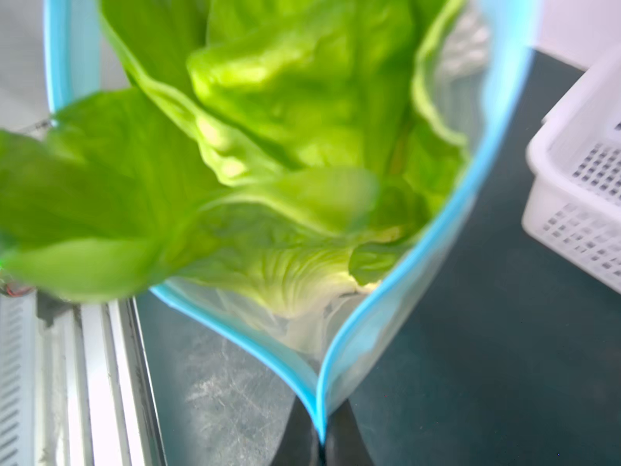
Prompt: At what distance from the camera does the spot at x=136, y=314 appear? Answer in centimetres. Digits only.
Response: 30.7

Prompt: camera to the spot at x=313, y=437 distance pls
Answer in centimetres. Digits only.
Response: 6.5

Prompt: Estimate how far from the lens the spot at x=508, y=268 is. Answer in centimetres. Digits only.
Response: 27.8

